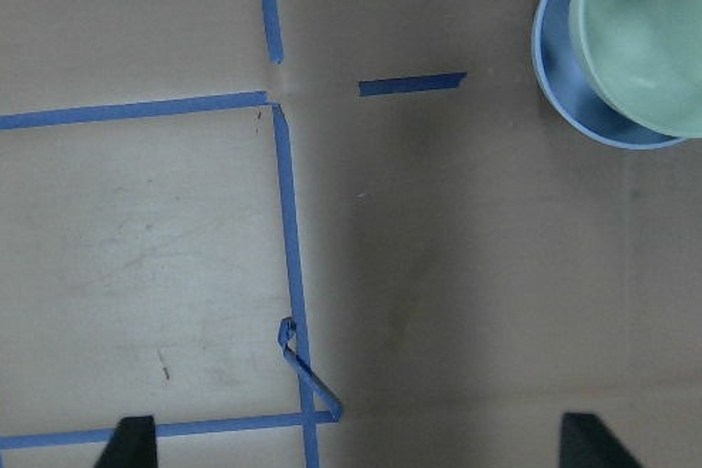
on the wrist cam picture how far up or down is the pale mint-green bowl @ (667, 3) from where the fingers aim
up by 5.8 inches
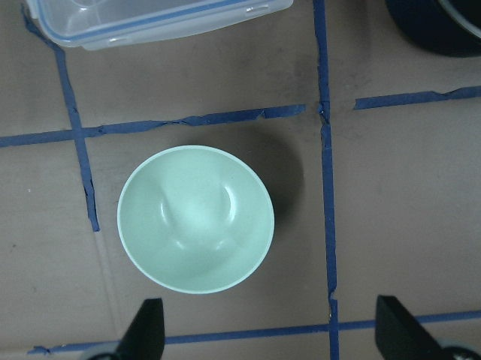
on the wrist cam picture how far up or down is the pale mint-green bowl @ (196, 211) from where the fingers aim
up by 0.3 inches
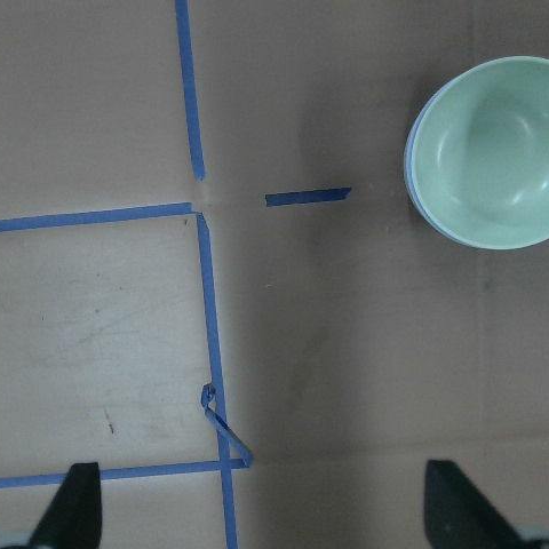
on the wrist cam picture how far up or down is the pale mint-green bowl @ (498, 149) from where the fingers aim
up by 5.2 inches
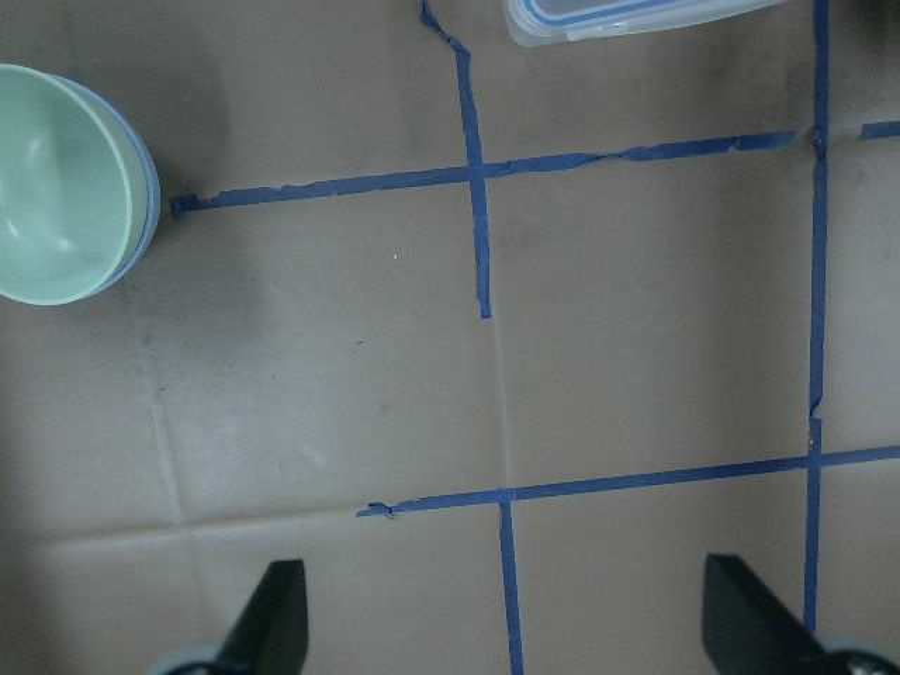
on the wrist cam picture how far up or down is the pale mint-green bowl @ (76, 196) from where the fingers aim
up by 5.0 inches
